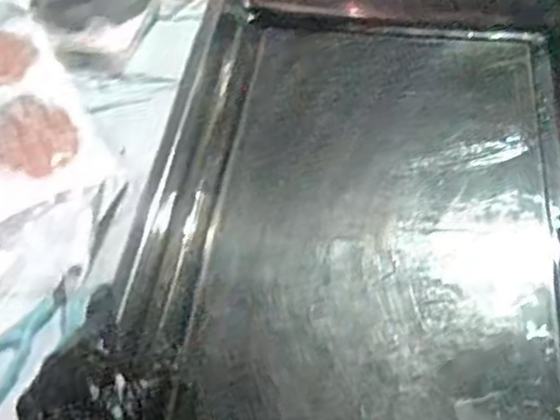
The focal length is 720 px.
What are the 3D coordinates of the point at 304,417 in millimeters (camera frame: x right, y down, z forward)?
(20, 150, 546)

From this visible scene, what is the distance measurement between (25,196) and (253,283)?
21.2 cm

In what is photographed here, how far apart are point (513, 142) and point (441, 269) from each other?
0.513 ft

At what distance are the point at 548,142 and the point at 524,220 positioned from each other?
0.094 m

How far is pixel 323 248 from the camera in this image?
2.031ft

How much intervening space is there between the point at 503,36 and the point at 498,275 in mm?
291

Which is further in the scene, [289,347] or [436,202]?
[436,202]

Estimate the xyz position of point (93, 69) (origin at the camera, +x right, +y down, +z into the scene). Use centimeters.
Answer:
(-18.4, -14.3, 76.7)

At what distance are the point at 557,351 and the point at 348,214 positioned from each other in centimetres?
21.0

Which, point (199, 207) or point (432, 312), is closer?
point (432, 312)

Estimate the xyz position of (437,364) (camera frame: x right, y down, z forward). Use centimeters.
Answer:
(11.9, 11.7, 54.6)

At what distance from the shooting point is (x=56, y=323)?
61.2 centimetres

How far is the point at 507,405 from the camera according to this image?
52.5 cm

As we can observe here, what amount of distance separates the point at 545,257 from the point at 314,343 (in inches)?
8.01

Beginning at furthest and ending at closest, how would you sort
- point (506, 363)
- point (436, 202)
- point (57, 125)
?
point (57, 125), point (436, 202), point (506, 363)

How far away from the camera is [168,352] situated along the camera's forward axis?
57.4 centimetres

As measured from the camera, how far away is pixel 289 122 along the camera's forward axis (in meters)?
0.702

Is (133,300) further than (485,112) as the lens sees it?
No

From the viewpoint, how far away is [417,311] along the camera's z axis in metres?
0.577

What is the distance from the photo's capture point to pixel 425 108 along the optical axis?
70.3 centimetres

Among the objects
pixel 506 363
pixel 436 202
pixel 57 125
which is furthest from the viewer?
pixel 57 125

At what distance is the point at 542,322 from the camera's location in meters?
0.559

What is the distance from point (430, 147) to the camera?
67.9 cm
